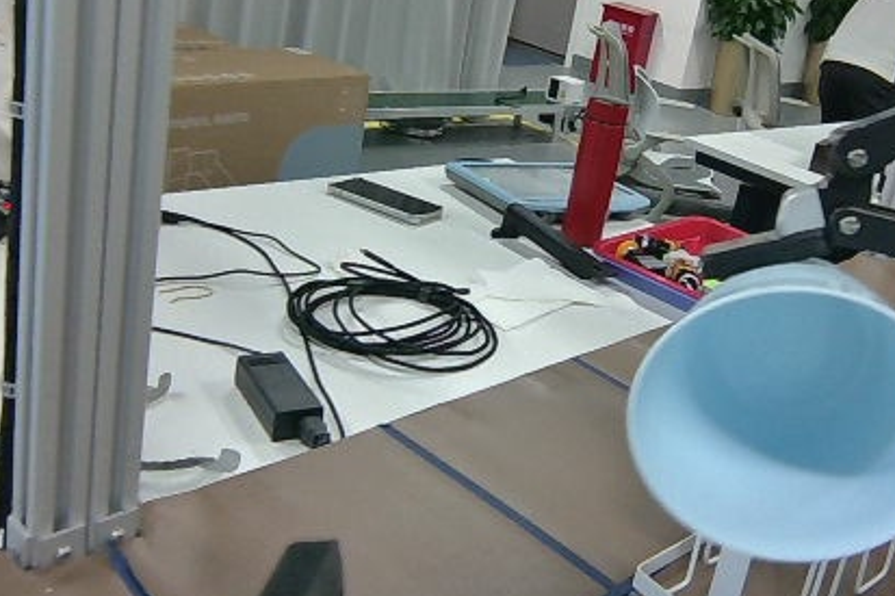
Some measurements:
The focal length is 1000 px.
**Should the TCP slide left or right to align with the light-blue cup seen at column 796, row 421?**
Right.

